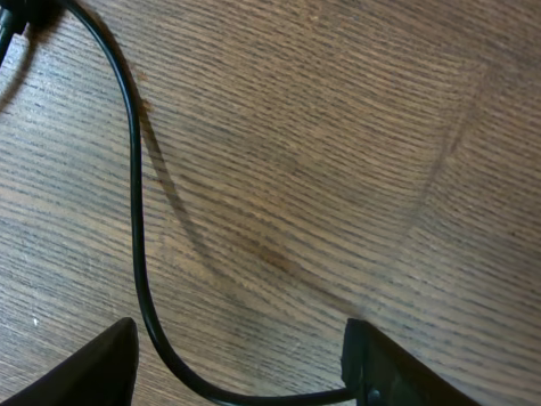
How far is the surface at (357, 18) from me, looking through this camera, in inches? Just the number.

4.7

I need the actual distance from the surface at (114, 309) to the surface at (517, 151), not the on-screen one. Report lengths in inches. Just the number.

5.9

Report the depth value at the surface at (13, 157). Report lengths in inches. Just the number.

4.8

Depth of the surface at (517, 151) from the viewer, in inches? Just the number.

5.0

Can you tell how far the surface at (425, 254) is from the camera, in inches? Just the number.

5.1

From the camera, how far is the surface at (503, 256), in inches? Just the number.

5.2

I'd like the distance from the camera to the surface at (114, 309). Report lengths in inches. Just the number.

5.1

